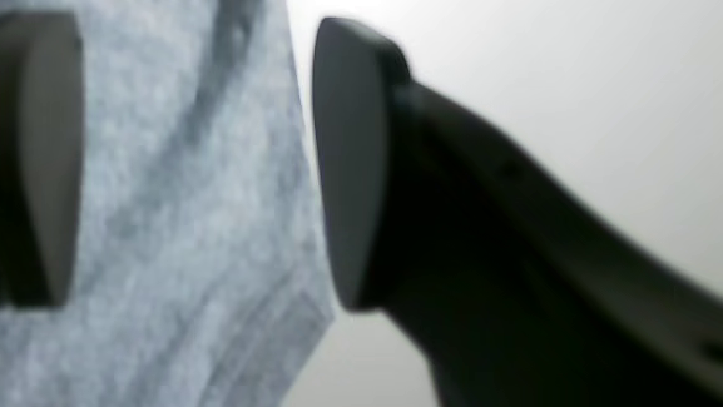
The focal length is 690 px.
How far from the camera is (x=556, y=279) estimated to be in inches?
2.75

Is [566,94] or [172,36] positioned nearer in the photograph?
[172,36]

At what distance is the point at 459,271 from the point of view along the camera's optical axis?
85 millimetres

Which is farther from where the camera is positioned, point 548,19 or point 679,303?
point 548,19

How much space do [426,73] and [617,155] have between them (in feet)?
0.355

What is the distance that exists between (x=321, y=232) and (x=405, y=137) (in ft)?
0.521

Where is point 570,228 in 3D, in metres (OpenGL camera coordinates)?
(0.020, -0.002, -0.076)

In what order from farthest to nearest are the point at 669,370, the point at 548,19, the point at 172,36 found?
1. the point at 548,19
2. the point at 172,36
3. the point at 669,370

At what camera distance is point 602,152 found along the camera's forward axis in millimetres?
329

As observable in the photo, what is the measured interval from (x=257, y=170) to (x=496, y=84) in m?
0.113

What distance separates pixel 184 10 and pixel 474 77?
0.404 ft

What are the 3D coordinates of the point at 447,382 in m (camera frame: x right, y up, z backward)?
(0.009, -0.021, -0.091)

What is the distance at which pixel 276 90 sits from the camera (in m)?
0.234

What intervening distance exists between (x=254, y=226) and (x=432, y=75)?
0.311 ft

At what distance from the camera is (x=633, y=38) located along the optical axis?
34.1 centimetres

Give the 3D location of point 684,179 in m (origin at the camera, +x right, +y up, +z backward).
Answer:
(0.144, 0.014, -0.362)

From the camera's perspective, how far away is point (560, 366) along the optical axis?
0.070m

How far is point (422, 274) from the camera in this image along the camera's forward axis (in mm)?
94

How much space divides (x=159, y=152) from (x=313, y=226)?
0.062 metres

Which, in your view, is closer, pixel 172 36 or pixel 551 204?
pixel 551 204

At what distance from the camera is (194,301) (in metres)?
0.220

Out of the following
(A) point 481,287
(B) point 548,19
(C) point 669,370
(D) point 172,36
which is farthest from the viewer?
(B) point 548,19

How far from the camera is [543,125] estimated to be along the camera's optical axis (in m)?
0.307
